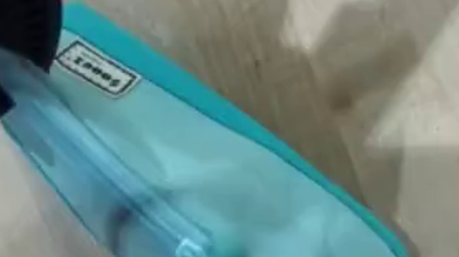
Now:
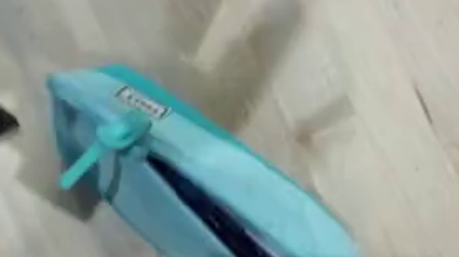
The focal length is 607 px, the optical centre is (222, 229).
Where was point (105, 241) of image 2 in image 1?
[69, 242]
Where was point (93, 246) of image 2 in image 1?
[55, 248]
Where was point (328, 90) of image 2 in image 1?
[383, 27]
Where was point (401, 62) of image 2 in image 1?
out of view
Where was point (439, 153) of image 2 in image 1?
out of view
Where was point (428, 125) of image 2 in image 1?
out of view
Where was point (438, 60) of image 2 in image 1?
out of view
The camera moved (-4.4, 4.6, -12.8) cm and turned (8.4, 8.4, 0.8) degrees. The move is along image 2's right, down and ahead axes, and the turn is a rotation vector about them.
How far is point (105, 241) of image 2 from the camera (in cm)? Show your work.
In image 1: (69, 242)
Lens distortion: small
With the camera's turn undone = (69, 242) rotated by (-8.4, -8.4, -0.8) degrees = (-32, 338)
Shift in x = -32 - 105 = -137 px
Pixels from centre = -32 - 222 = -254 px
Depth = (focal length × move right - pixels from centre × move ahead) / shift = (607 × (-4.4) - (-254) × (-12.8)) / (-137) = (-2670.8 - 3251.2) / (-137) = -5922 / (-137) = 43.2 cm
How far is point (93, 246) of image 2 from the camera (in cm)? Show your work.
In image 1: (55, 248)
Lens distortion: small
With the camera's turn undone = (55, 248) rotated by (-8.4, -8.4, -0.8) degrees = (-48, 345)
Shift in x = -48 - 93 = -141 px
Pixels from centre = -48 - 222 = -270 px
Depth = (focal length × move right - pixels from centre × move ahead) / shift = (607 × (-4.4) - (-270) × (-12.8)) / (-141) = (-2670.8 - 3456) / (-141) = -6126.8 / (-141) = 43.5 cm
